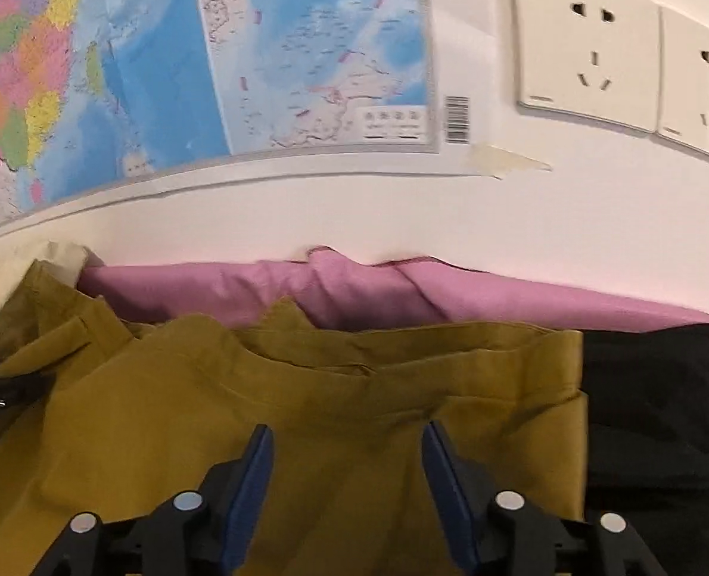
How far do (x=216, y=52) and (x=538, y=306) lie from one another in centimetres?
25.6

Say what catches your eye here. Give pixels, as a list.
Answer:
- black garment [660, 406]

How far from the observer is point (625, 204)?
6.94 inches

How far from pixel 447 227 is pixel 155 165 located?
0.706 ft

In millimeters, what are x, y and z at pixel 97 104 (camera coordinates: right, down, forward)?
(-195, -152, 206)

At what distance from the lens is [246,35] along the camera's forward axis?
170 mm

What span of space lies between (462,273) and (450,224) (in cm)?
3.4

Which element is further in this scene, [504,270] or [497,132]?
[504,270]

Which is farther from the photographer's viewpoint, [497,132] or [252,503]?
[497,132]

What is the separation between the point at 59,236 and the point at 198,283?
206mm

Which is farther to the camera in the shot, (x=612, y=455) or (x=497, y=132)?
(x=497, y=132)

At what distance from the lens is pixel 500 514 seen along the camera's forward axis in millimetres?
65

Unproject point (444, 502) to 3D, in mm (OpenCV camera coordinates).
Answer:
(24, 54, 80)

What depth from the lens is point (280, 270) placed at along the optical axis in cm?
26.5

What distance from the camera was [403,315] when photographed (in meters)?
0.249

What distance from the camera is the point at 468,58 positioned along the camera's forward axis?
15.8cm

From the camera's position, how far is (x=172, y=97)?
201mm

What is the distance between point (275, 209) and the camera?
245 mm
